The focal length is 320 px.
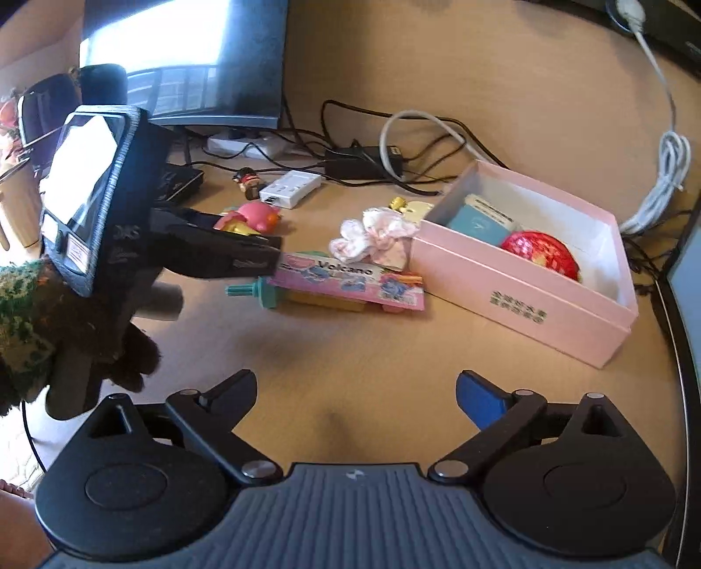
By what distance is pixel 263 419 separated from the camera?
0.205 m

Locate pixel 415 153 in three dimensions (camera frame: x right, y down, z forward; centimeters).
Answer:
(8.9, -21.6, 46.1)

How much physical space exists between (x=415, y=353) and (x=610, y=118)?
389 mm

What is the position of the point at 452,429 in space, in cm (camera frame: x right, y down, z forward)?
(6.5, 9.0, 20.2)

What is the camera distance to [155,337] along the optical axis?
248 millimetres

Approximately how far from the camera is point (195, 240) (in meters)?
0.160

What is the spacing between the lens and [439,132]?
0.423 m

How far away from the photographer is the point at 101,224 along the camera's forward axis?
0.351 ft

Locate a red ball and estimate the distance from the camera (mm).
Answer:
(541, 253), 236 mm

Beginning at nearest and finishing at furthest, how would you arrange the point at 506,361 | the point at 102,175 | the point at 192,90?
the point at 102,175 → the point at 506,361 → the point at 192,90

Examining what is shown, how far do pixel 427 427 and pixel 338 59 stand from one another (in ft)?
1.647

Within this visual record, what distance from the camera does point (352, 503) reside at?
4.9cm

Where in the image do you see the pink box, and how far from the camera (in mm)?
(521, 280), 234 mm

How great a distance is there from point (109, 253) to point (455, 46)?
446 millimetres

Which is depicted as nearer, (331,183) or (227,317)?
(227,317)

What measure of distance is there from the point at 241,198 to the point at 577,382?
1.469 feet

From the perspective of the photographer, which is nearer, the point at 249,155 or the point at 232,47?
the point at 232,47

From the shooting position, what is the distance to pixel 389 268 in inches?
10.98

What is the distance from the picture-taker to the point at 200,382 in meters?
0.222
